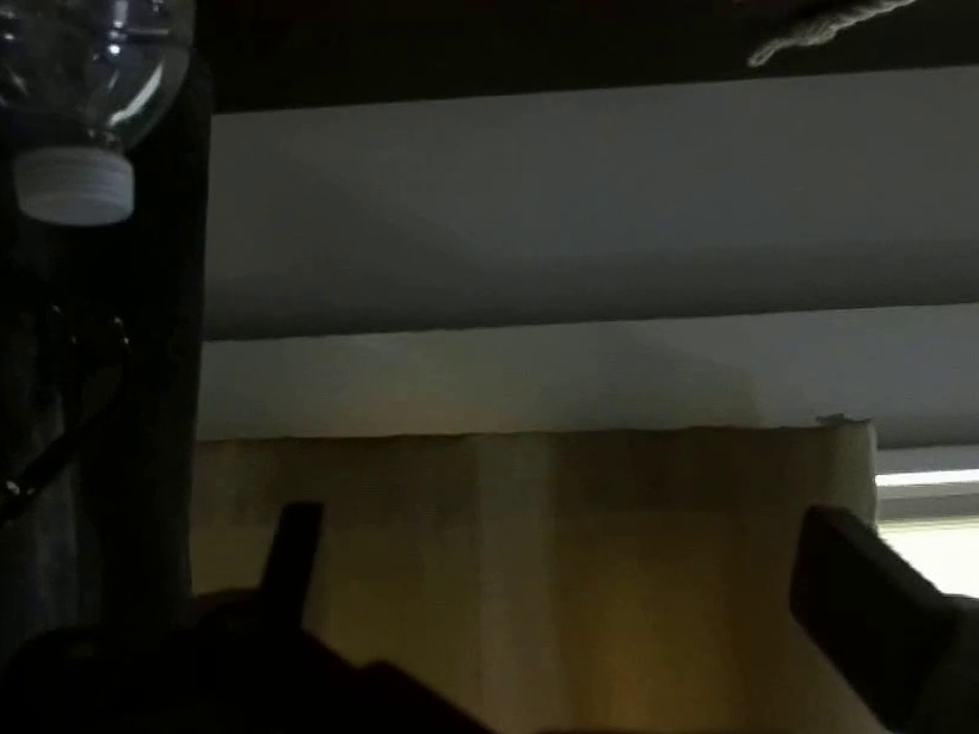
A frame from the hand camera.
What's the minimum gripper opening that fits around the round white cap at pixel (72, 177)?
1.1 inches
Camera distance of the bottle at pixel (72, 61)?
8.3 inches
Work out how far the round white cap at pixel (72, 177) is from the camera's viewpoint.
8.3 inches
